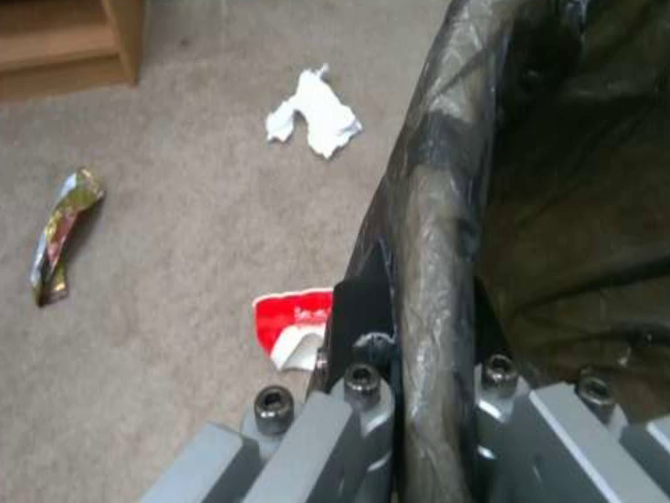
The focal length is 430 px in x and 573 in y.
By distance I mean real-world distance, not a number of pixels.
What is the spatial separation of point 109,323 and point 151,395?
116 mm

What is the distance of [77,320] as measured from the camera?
0.597 m

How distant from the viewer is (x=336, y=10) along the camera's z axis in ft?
3.404

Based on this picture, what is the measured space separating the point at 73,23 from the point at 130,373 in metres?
0.633

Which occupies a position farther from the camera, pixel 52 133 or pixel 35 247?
pixel 52 133

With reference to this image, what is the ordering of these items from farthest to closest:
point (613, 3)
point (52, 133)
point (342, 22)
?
point (342, 22)
point (52, 133)
point (613, 3)

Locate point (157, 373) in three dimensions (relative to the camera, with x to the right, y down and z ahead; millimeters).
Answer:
(-224, 117, 551)

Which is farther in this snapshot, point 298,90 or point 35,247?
point 298,90

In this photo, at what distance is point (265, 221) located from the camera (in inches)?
27.03

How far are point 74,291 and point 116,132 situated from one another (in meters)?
0.285

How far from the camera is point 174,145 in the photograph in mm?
794

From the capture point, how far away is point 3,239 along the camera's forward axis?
680mm

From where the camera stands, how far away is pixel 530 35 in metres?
0.138

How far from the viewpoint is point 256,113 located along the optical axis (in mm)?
835

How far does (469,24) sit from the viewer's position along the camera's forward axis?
0.130 m

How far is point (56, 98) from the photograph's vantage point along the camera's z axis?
877 mm

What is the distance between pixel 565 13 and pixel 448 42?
4.4 centimetres

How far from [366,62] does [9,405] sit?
74.7cm

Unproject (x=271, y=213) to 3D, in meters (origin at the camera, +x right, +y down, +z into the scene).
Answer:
(-0.099, -0.043, 0.696)

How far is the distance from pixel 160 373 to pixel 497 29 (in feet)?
1.727

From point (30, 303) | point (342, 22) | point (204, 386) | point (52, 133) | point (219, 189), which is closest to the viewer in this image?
point (204, 386)

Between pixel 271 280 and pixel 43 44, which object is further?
pixel 43 44

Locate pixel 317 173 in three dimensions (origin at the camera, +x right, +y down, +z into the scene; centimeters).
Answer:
(-2.7, -9.7, 74.1)
